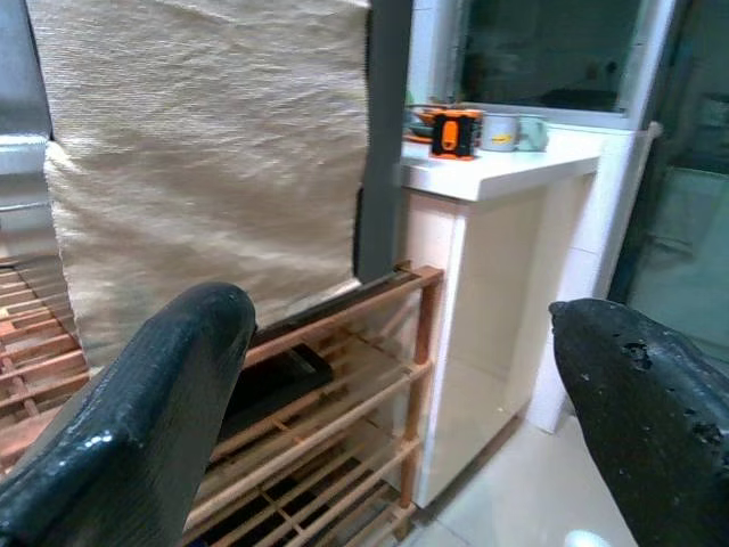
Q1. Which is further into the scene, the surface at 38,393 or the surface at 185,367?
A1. The surface at 38,393

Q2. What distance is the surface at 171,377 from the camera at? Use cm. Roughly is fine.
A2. 6 cm

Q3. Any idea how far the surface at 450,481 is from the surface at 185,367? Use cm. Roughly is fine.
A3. 102 cm

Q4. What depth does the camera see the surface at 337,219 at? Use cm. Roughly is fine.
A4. 55 cm

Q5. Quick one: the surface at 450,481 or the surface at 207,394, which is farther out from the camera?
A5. The surface at 450,481

